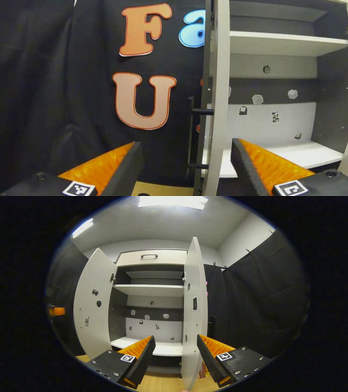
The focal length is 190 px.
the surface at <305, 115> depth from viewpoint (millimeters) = 585
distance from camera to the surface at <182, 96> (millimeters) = 776
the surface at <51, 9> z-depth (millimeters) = 738
